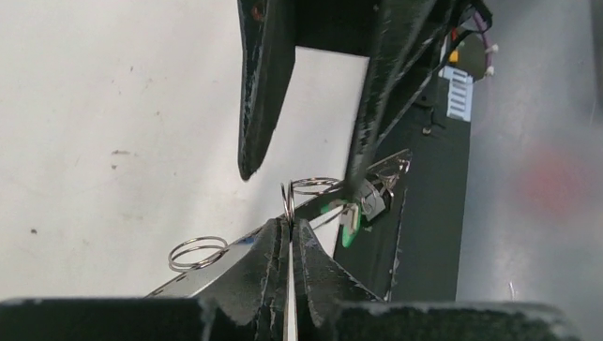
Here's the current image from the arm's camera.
In three-dimensional space, how far apart are the spot at pixel column 134, row 170 and the spot at pixel column 470, row 244? Reply in plain English.
Straight-line distance, the spot at pixel column 134, row 170 to the spot at pixel column 470, row 244: 351 millimeters.
So how far away from us is the spot at pixel column 77, row 303 in this picture? Use a full sentence.
The z-distance from the camera to the spot at pixel column 77, row 303 is 34 millimeters.
What's the distance between the spot at pixel column 470, row 228 and the spot at pixel column 82, row 175? Use a full sentence.
The spot at pixel column 470, row 228 and the spot at pixel column 82, row 175 sit about 398 millimeters from each other.
Is the spot at pixel column 152, row 132 less than 200 millimeters out from the lens?
nope
Which is further into the scene, the spot at pixel column 341, row 96 or the spot at pixel column 134, row 170? Use a full sentence.
Looking at the spot at pixel column 341, row 96 and the spot at pixel column 134, row 170, the one further back is the spot at pixel column 341, row 96.
How much distance separates the camera from the spot at pixel column 470, row 228? Use a full sentence.
The distance between the lens and the spot at pixel column 470, row 228 is 431 millimeters.
I'd like to know the distance between the spot at pixel column 152, row 132 and the spot at pixel column 341, row 96. Use a full sentence.
The estimated distance from the spot at pixel column 341, row 96 to the spot at pixel column 152, row 132 is 210 millimeters.
